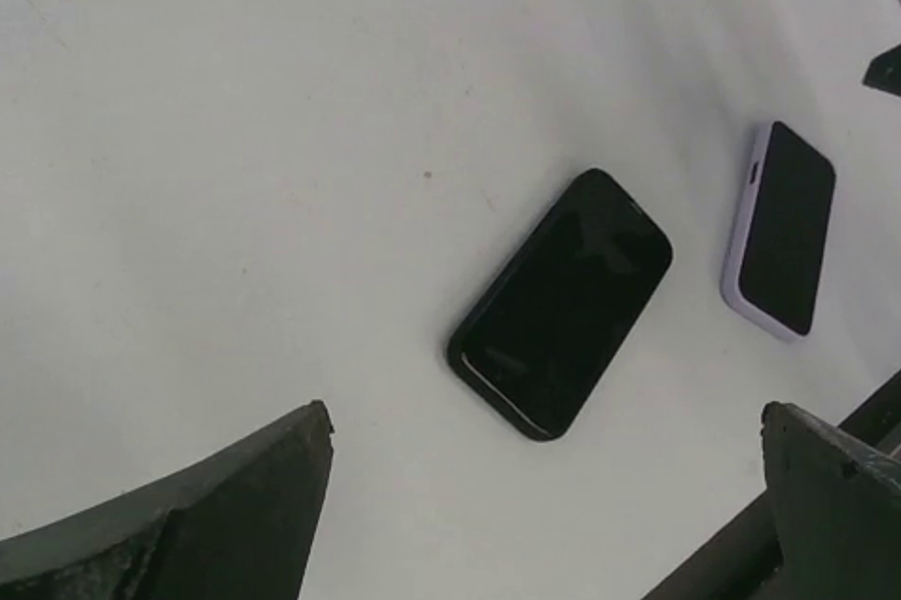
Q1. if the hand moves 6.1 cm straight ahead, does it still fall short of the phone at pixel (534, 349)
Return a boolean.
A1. True

